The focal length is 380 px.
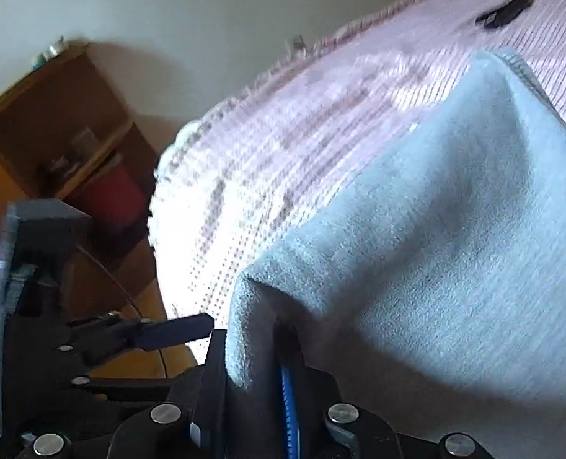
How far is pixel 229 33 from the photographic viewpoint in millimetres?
1421

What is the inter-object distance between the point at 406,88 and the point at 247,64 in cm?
123.7

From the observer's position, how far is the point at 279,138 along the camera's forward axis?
454 mm

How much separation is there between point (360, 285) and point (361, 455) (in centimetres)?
6.7

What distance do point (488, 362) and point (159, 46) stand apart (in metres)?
1.51

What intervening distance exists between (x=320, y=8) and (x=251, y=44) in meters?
0.42

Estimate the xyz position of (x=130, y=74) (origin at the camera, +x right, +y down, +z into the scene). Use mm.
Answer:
(-568, -598, 1285)

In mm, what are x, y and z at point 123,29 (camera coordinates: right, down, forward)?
(-586, -770, 1214)

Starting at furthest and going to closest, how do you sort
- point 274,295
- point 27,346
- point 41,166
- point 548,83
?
point 41,166
point 548,83
point 27,346
point 274,295

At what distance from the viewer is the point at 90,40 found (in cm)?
116.8

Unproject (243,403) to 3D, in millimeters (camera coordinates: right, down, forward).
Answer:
(-10, 48, 96)

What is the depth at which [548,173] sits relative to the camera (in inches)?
4.72

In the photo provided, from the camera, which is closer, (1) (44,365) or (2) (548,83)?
(1) (44,365)

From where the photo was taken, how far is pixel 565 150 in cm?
11.5

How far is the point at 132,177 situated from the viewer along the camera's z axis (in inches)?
51.87

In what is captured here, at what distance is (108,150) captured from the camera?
121.4 cm

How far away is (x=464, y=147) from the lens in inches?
5.17

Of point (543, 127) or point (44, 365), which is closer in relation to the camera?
point (543, 127)

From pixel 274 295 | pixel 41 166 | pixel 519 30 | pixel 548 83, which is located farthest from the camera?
pixel 41 166

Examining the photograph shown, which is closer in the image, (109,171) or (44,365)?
(44,365)

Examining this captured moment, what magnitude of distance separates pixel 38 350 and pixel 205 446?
5.26 inches

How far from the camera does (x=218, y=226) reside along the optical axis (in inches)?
16.04

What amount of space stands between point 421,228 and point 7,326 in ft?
0.61
